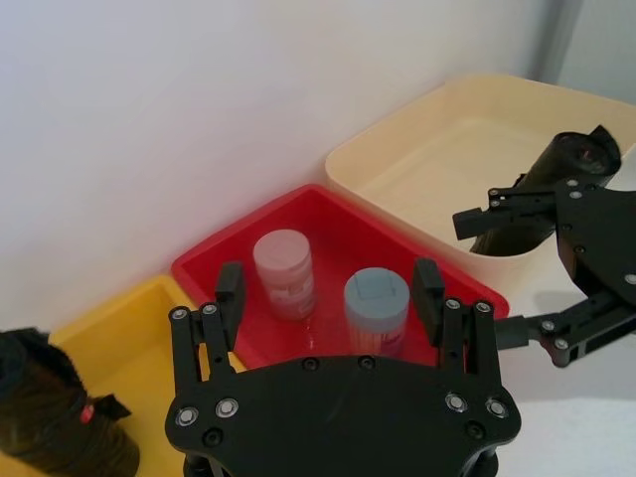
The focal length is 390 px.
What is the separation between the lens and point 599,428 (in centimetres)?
29.5

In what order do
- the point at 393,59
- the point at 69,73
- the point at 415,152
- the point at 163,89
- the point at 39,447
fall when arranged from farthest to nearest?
the point at 415,152, the point at 393,59, the point at 163,89, the point at 69,73, the point at 39,447

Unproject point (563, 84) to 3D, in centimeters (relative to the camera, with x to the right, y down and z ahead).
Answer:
(51.9, -32.4, 81.3)

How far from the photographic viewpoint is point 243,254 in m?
0.40

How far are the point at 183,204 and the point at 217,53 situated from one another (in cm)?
13.4

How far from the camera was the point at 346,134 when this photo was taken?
48.6cm

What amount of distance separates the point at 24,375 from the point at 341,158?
0.37 metres

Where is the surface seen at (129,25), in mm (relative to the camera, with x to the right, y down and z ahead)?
(-131, -150, 271)

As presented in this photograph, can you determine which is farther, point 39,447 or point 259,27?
point 259,27

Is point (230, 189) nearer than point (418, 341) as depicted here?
No

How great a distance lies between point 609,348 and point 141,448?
0.40m

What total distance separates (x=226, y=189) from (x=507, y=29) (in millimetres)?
591

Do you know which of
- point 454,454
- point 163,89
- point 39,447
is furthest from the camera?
point 163,89

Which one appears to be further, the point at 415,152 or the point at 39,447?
the point at 415,152

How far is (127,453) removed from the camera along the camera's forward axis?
0.28m

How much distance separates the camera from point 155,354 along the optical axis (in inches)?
14.02

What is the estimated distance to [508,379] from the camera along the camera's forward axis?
1.074 feet

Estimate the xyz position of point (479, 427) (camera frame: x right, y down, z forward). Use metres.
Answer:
(0.042, 0.049, 0.101)

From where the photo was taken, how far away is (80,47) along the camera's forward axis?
254mm

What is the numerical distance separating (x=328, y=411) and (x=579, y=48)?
921mm

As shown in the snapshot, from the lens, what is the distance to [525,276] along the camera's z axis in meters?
0.37

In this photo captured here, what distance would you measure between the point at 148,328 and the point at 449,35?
54.0 centimetres

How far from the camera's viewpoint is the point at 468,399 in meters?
0.11
